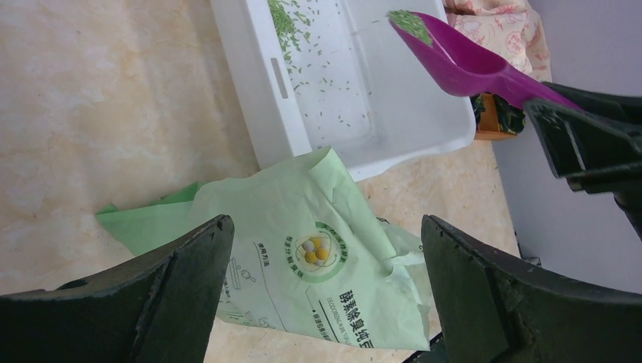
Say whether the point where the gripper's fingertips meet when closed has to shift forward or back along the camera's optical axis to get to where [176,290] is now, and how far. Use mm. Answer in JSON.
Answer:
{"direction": "back", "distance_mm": 55}

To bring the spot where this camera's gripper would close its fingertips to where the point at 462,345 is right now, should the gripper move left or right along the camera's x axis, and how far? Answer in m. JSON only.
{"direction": "right", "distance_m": 0.044}

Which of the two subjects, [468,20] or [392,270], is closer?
[392,270]

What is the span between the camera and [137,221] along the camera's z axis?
1.019 ft

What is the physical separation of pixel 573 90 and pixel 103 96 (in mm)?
459

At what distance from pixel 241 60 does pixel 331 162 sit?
0.233m

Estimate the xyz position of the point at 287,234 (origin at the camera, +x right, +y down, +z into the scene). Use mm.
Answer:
(-27, 37, 230)

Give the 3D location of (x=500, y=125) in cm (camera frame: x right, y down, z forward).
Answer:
(38.8, -12.5, 72.2)

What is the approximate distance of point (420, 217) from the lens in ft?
1.958

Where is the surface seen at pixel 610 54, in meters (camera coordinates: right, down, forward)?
(0.575, -0.258, 0.655)

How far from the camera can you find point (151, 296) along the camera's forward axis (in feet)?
0.264

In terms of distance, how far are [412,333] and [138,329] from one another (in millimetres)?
257

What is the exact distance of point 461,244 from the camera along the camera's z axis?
10.7 centimetres

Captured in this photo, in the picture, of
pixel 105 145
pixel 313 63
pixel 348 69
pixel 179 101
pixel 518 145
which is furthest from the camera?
pixel 518 145

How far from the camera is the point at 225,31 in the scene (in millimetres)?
390

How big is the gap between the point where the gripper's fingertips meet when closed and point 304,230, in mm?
81

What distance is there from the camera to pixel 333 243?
23.2cm

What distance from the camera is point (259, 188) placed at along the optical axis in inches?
8.37

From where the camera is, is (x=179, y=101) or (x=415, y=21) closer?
(x=415, y=21)

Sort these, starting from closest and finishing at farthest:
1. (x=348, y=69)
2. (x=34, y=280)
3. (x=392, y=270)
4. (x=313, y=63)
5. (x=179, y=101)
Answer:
(x=392, y=270), (x=34, y=280), (x=179, y=101), (x=313, y=63), (x=348, y=69)

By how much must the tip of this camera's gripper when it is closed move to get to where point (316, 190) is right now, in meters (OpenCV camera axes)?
(-0.006, -0.014, 0.057)

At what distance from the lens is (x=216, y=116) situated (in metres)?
0.405

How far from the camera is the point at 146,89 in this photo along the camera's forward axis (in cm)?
36.3

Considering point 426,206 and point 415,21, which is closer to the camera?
point 415,21

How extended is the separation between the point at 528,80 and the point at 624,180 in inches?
4.56

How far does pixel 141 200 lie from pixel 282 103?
188 millimetres
